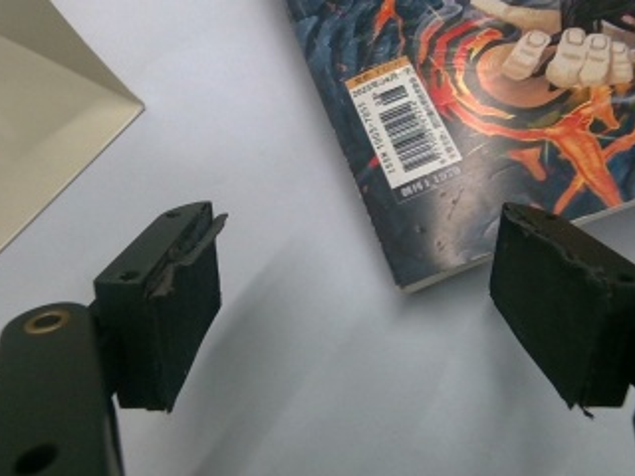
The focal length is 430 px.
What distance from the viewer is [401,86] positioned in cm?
13.6

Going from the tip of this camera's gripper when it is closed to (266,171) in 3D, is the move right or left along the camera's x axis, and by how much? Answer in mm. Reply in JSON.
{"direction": "left", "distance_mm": 29}

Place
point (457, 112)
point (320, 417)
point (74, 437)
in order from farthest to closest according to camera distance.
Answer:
point (457, 112) > point (320, 417) > point (74, 437)

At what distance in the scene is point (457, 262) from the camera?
0.362 ft

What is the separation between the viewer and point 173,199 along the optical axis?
0.137m

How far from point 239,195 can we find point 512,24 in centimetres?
10.3

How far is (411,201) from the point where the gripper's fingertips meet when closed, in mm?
21

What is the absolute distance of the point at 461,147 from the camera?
0.118 m

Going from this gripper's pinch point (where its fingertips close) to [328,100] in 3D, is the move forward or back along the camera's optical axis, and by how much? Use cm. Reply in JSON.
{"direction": "forward", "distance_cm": 3.0}

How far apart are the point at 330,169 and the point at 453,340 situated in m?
0.064

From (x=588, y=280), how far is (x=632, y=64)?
0.313 ft

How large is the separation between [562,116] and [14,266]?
16.7cm

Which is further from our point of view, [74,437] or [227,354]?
[227,354]

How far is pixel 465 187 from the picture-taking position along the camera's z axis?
110mm

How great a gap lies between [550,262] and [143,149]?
0.128 metres

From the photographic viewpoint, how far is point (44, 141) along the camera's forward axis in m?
0.151

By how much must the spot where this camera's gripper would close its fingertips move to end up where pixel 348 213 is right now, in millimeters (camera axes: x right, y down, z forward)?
(-3, -9, 20)

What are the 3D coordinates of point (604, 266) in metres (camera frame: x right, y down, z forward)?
(0.045, 0.005, 0.066)

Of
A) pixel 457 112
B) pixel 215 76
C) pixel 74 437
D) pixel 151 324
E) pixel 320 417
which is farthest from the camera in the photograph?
pixel 215 76

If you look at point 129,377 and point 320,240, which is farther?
point 320,240

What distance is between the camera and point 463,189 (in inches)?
4.33

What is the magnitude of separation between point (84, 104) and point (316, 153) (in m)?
0.088

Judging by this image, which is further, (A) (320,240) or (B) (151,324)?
(A) (320,240)

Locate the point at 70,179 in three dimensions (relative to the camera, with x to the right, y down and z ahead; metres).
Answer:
(-0.081, -0.019, 0.143)

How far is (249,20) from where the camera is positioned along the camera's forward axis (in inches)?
6.91

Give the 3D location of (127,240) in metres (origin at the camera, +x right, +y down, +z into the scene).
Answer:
(-0.057, 0.001, 0.131)

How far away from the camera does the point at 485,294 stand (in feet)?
0.384
